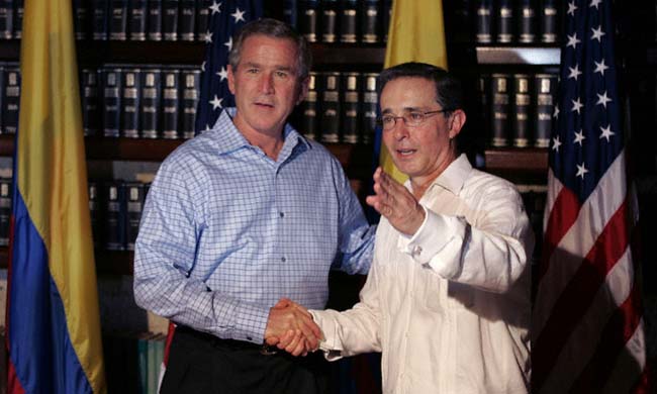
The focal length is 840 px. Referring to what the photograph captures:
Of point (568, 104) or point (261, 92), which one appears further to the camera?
point (568, 104)

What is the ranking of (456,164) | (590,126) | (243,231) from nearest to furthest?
(456,164)
(243,231)
(590,126)

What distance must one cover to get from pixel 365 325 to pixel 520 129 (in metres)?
1.60

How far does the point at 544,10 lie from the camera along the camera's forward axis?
3.46 metres

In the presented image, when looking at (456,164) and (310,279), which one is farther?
(310,279)

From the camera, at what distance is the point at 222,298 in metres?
2.32

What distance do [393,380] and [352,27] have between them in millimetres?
1921

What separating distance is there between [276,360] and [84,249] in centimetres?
137

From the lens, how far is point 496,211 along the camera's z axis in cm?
184

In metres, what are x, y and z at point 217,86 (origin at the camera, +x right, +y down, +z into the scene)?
(-0.45, -0.45, 3.40)

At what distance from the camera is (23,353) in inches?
135

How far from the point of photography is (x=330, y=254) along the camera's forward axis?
258cm

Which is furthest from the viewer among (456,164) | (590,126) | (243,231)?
(590,126)

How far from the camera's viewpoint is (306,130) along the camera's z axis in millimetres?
3572

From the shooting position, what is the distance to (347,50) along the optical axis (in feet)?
11.5

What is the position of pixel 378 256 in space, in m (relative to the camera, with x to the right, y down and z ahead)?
(0.13, 0.15, 2.18)

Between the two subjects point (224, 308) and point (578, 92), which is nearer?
point (224, 308)

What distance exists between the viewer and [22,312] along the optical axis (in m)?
3.44

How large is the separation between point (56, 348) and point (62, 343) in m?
0.03

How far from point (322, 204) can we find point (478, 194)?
2.57 ft

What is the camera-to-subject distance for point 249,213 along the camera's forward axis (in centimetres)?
246

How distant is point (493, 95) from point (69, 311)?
198 centimetres

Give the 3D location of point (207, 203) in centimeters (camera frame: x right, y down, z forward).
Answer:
(-35, 2, 243)
